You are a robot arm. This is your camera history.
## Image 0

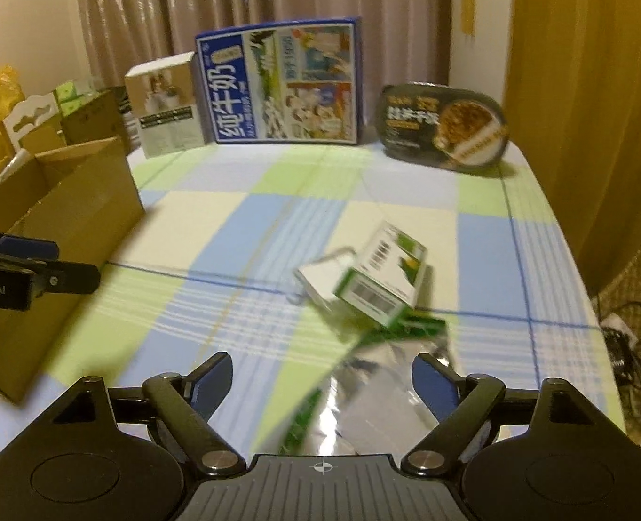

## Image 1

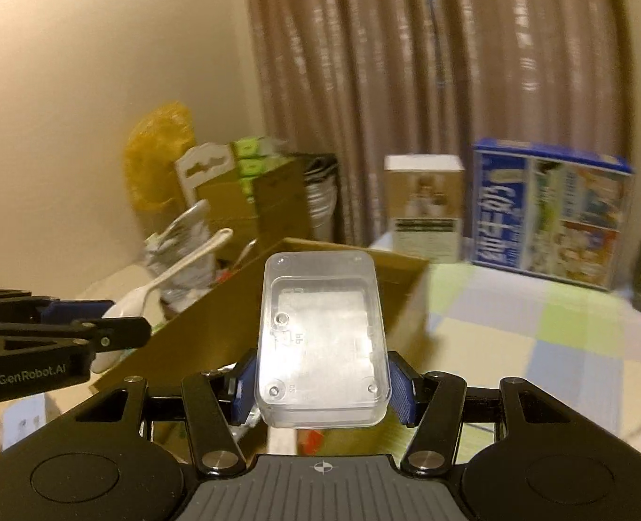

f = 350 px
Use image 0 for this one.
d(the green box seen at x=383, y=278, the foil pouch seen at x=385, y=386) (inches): 3.5
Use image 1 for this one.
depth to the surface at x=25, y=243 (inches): 42.4
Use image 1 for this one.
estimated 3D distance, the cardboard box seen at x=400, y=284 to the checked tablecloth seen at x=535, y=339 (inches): 8.7
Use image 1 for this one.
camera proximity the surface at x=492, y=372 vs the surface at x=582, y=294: surface at x=492, y=372
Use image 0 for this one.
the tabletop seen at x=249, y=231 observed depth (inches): 17.0
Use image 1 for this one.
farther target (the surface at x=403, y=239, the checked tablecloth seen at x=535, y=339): surface at x=403, y=239
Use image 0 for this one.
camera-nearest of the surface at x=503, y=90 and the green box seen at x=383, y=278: green box seen at x=383, y=278
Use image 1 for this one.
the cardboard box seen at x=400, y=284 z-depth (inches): 17.0
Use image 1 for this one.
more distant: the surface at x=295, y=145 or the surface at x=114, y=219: surface at x=295, y=145
